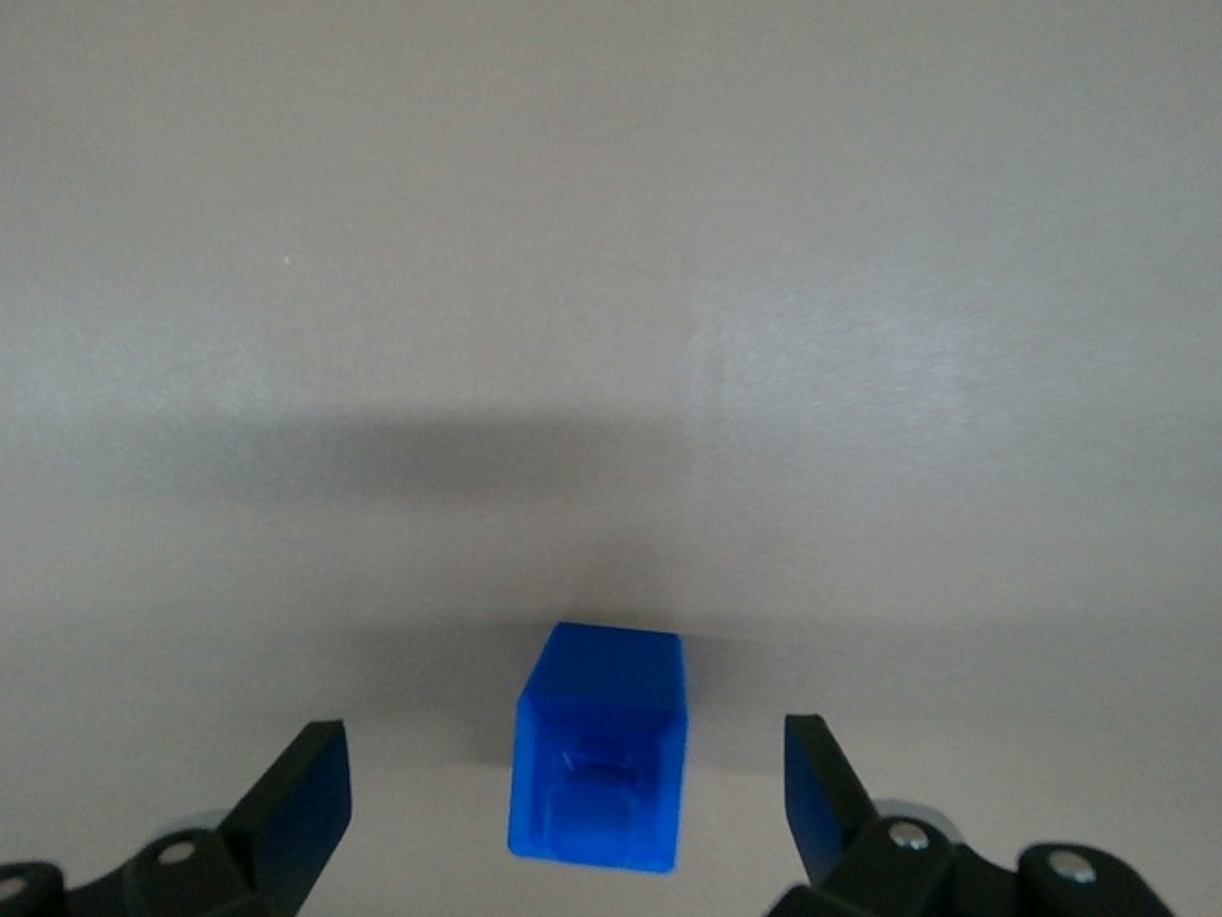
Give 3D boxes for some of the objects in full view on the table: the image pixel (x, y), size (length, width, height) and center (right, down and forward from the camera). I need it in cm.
- blue plastic box: [602, 723]; [4.5, 4.4, 7.4]; [-0.1, 8.3, 22.8] cm

